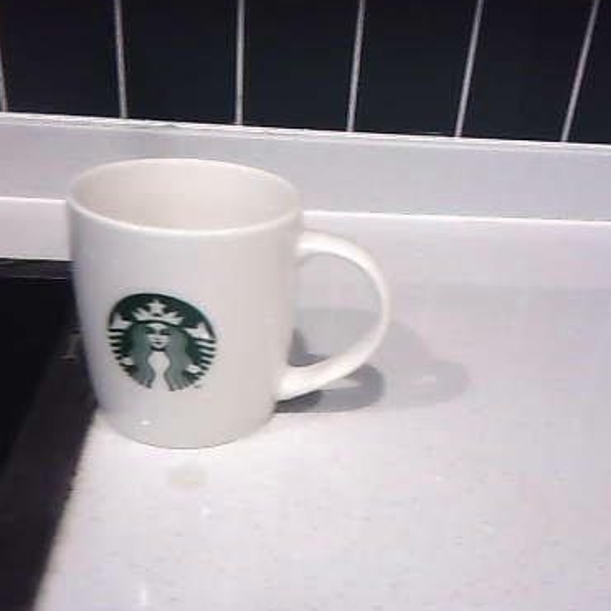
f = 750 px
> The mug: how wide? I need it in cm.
11.3 cm.
